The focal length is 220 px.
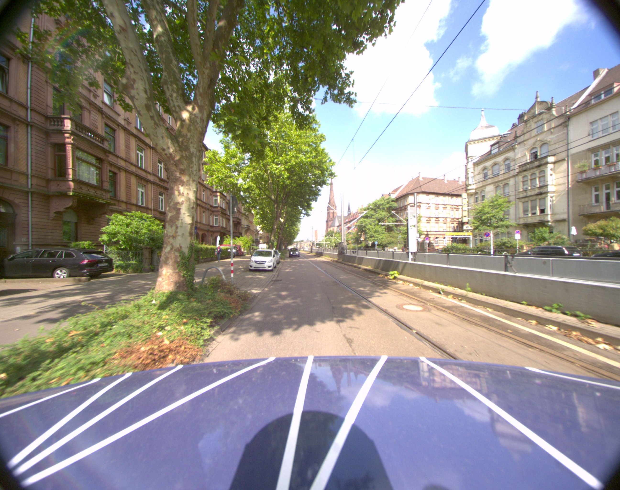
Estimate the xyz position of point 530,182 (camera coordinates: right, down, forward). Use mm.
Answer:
(28616, -8431, 28390)

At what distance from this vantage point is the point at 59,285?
30.3ft

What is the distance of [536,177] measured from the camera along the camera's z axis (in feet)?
90.7

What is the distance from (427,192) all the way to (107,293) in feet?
210

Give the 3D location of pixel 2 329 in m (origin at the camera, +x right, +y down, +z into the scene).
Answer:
(-6.18, 1.64, 4.35)

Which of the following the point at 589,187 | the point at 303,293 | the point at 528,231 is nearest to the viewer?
the point at 303,293

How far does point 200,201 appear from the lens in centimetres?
3537

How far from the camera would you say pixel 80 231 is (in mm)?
14922

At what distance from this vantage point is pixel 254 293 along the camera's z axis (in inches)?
322

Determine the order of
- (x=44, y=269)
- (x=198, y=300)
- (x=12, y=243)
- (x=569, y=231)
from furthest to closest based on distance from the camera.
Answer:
(x=569, y=231)
(x=12, y=243)
(x=44, y=269)
(x=198, y=300)

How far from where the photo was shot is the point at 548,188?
86.8 ft

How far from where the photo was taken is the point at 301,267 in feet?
58.1

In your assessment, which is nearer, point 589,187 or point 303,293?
point 303,293

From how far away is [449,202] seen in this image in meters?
59.5

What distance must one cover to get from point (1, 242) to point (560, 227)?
159 ft

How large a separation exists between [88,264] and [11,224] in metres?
6.47

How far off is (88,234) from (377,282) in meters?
19.8

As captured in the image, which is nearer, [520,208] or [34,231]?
[34,231]

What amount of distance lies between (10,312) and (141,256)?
1032 centimetres

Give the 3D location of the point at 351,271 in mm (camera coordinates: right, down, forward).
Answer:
(2776, 1672, 15169)

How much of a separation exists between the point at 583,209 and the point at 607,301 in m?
32.7

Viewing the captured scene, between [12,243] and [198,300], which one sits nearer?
[198,300]

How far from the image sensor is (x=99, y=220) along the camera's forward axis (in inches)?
643
